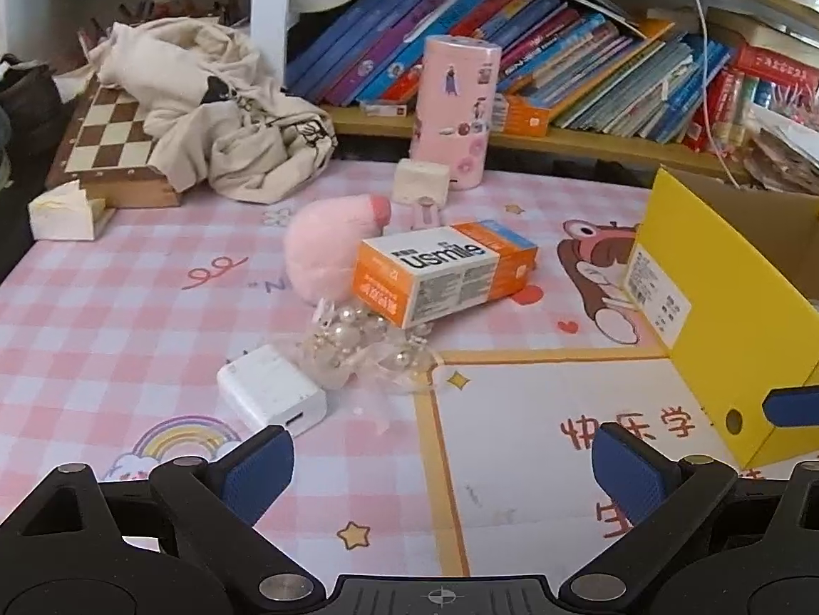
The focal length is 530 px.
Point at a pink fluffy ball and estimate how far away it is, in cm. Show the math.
Location: (322, 246)
Opposite edges: (300, 296), (353, 195)
Apparent size = sqrt((353 - 300)**2 + (296 - 195)**2) = 114 px
Real size ~ 8.0 cm
Depth = focal length * real size / apparent size = 530 * 8.0 / 114 = 37.2 cm
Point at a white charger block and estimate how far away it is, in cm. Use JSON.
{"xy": [272, 399], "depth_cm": 27.9}
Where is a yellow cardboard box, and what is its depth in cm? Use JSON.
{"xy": [714, 267], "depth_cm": 34.5}
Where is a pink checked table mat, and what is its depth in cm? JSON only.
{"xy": [87, 310], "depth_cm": 34.9}
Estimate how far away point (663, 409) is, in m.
0.352
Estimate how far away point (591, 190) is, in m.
0.664
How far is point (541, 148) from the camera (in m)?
0.675
